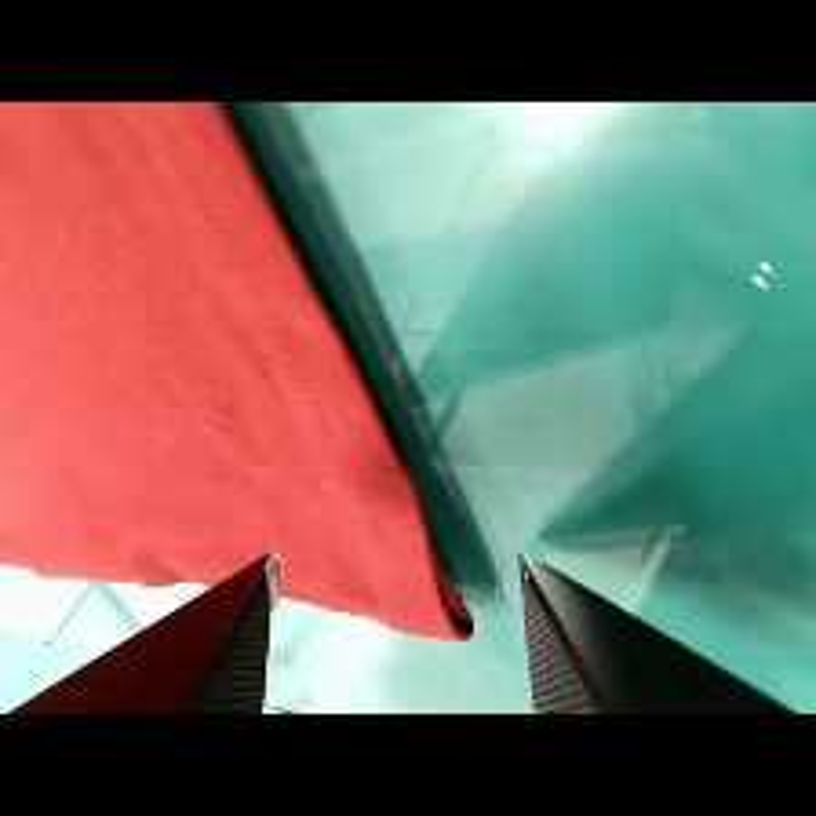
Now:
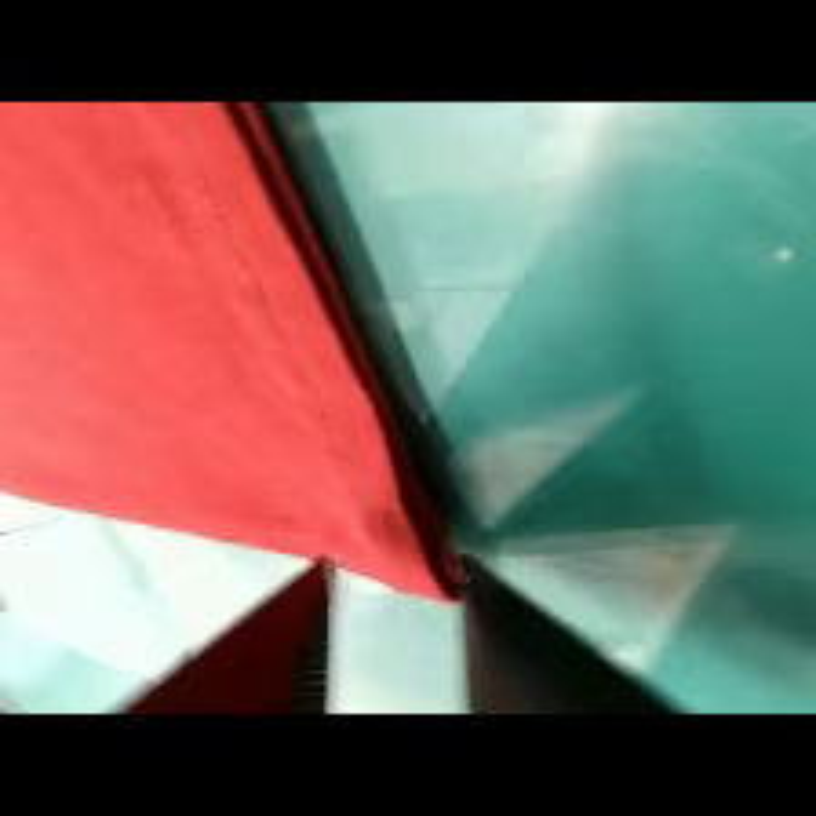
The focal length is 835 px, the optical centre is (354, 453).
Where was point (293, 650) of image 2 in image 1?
on the gripper
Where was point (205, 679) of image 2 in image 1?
on the gripper
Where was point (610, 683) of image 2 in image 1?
on the gripper
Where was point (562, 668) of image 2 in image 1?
on the gripper
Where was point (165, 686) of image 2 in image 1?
on the gripper
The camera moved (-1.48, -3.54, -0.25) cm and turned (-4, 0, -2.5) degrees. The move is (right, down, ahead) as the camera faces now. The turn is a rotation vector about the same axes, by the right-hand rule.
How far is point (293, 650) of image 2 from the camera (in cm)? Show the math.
Match in image 1: it moves with the camera, so can't triangulate
Depth: about 12.3 cm
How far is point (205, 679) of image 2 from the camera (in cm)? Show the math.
Match in image 1: it moves with the camera, so can't triangulate
Depth: about 11.2 cm
